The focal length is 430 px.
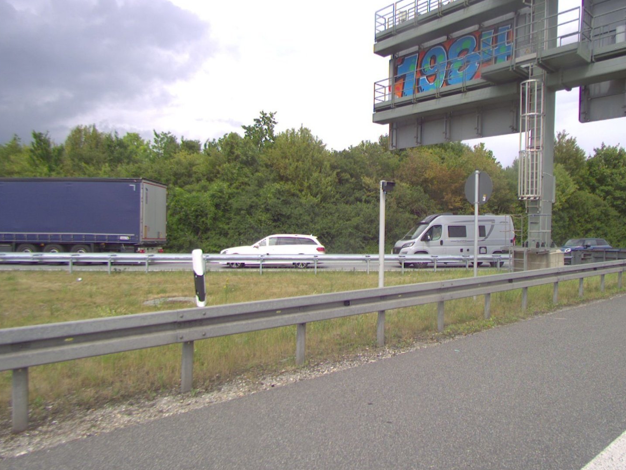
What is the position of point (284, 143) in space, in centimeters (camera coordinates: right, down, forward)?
(-189, -600, 2951)

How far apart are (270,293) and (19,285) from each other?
7171mm

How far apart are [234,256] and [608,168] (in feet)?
114

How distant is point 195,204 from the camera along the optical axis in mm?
27720

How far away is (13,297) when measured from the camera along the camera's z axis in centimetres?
1044

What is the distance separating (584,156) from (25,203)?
132 feet

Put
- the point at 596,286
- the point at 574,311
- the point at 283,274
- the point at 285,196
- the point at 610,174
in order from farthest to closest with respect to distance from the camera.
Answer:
the point at 610,174
the point at 285,196
the point at 283,274
the point at 596,286
the point at 574,311

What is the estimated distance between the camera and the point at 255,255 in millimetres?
16253

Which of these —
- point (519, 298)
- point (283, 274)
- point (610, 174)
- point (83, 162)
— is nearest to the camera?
point (519, 298)

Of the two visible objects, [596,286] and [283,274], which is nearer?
[596,286]

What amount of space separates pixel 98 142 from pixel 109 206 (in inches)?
727

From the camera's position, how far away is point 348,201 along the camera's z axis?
30816 millimetres

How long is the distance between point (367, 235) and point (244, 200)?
822cm

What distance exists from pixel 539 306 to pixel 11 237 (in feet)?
74.7

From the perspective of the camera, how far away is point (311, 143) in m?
29.3

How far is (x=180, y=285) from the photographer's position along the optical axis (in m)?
12.7

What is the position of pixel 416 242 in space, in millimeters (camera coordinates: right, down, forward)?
(4803, 319, 19583)

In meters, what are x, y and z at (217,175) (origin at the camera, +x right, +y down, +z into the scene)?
(-6.64, -3.99, 30.85)

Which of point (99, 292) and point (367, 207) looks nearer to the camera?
point (99, 292)

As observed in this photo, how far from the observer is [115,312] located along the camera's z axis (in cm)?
881

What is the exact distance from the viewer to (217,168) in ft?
101

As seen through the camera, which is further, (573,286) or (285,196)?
(285,196)

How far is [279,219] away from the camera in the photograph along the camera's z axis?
2857cm
